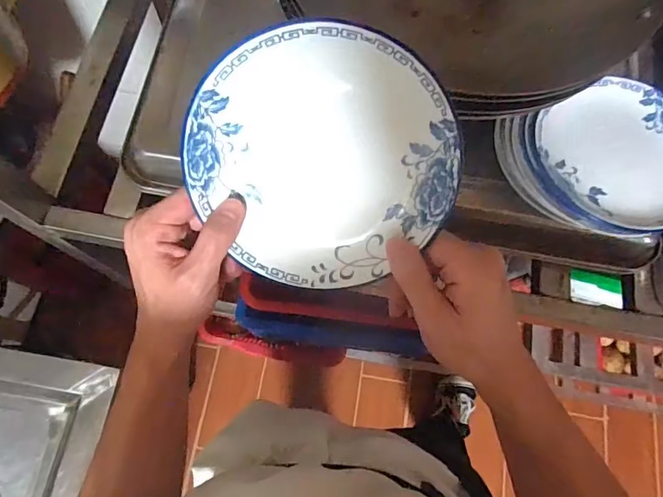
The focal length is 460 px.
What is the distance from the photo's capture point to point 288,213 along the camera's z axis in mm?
309

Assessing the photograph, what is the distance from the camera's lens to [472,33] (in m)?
0.462

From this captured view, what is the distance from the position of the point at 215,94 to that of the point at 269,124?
37 mm

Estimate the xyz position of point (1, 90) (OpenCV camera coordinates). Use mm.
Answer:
(-474, -228, 640)

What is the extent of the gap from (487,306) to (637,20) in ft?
0.912

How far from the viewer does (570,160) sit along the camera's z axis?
424mm

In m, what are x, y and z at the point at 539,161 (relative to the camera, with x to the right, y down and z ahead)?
(0.186, -0.078, 0.416)

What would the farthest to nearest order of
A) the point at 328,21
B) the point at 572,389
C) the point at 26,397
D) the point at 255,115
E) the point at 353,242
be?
the point at 572,389 → the point at 26,397 → the point at 353,242 → the point at 255,115 → the point at 328,21

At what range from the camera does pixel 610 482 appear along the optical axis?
0.338 meters

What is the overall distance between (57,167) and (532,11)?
0.512m

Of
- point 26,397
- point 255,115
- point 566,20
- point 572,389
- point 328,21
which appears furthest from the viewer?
point 572,389

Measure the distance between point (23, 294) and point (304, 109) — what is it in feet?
4.463

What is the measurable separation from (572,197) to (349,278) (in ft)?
0.747

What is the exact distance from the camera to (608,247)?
1.613 feet

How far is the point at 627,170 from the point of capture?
423mm

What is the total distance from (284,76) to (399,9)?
278mm

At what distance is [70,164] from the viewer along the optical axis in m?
0.510

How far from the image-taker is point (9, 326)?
1260mm

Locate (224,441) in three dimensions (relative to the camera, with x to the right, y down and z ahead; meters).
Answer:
(-0.117, 0.210, 0.506)

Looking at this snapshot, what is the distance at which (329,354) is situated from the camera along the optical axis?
135.0 cm

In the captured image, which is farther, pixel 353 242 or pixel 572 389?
pixel 572 389

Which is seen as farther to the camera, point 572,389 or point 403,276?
point 572,389

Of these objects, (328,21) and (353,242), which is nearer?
(328,21)
